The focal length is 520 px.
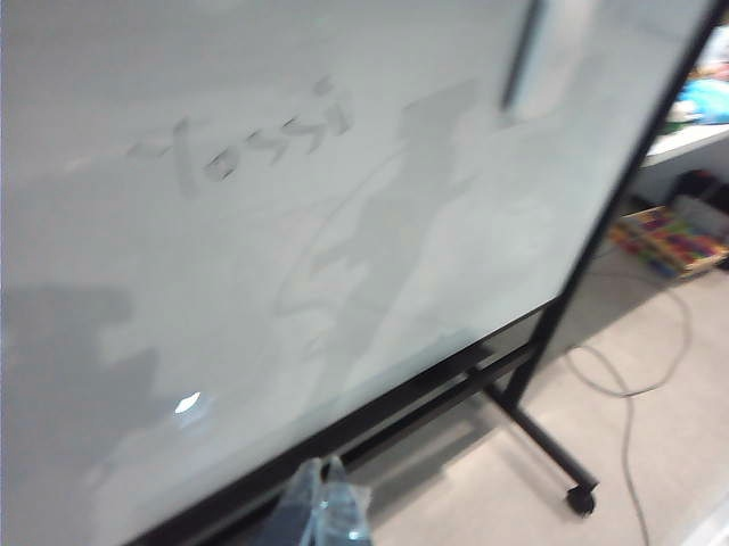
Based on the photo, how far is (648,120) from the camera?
0.69m

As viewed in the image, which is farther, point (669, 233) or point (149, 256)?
point (669, 233)

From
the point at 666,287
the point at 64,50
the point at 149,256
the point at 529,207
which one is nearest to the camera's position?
the point at 64,50

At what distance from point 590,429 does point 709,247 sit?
1.10 metres

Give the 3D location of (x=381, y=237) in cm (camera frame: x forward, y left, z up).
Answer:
(49.0, -0.6, 3.5)

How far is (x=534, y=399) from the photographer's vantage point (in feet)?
4.29

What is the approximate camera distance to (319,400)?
0.60 m

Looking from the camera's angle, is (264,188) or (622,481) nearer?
(264,188)

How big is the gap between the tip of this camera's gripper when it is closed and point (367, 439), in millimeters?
669

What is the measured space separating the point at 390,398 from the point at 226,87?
50.8 cm

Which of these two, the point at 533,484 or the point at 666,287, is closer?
the point at 533,484

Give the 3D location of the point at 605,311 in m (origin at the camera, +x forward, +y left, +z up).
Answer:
(1.652, -0.735, -0.117)

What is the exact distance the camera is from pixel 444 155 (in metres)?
0.48

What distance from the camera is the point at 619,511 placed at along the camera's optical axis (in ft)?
3.63

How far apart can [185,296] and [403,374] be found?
1.262 feet

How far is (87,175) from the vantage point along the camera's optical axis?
293 millimetres

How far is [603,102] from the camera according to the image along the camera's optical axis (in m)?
0.59

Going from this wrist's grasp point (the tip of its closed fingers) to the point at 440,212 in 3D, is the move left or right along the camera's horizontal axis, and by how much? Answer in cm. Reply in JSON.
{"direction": "right", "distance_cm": 7.6}

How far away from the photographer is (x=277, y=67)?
0.32 m

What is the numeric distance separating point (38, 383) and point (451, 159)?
376 millimetres

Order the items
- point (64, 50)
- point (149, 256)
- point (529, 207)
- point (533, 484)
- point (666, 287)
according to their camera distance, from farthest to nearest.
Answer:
point (666, 287), point (533, 484), point (529, 207), point (149, 256), point (64, 50)

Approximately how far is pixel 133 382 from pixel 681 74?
2.306 feet

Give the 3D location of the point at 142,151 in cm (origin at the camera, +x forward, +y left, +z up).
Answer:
(30.4, 13.5, 7.2)

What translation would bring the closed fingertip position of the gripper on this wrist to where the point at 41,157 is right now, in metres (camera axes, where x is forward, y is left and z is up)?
(0.178, 0.166, 0.100)

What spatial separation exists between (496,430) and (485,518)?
8.35 inches

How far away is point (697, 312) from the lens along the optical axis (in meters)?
1.72

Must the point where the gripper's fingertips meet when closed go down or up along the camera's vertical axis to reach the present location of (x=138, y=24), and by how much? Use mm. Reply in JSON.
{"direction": "up", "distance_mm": 165}
